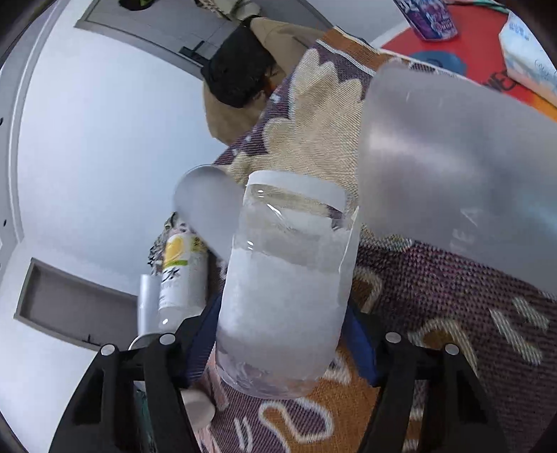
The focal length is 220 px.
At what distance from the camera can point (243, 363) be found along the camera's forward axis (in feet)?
0.26

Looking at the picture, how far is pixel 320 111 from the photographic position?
215mm

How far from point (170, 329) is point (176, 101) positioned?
1460mm

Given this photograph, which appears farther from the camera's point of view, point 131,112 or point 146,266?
point 146,266

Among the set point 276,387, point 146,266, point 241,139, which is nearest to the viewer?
point 276,387

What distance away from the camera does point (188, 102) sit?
120.5 cm

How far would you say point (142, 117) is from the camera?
115.7 cm

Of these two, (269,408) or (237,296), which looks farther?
(269,408)

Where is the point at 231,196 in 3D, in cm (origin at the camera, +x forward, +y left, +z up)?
(18.3, 4.0, 2.6)

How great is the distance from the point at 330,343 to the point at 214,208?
14.6 cm

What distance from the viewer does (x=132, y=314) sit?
2.08 m

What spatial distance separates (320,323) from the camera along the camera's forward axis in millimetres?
83

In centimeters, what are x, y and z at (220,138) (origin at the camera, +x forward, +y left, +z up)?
(81.9, 23.4, 36.0)

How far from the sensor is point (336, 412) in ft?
0.31

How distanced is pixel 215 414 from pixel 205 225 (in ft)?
0.69

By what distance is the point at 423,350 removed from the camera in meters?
0.06

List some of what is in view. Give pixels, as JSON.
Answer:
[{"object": "clear frosted plastic cup", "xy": [286, 280]}]

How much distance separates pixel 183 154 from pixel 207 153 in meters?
0.18
